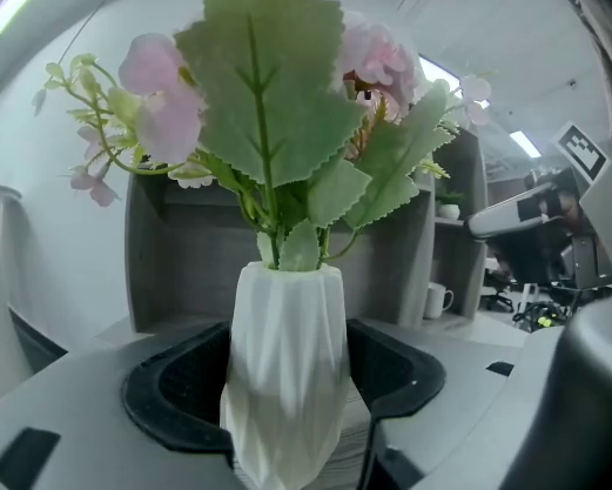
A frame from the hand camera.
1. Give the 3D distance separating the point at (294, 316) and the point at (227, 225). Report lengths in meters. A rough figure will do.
0.39 m.
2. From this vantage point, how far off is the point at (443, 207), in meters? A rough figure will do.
0.44 m.
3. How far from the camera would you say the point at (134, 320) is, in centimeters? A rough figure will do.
24 cm.
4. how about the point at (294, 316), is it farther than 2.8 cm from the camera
Yes.
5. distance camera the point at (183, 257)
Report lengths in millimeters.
375 mm.
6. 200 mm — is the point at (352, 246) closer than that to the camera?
No.
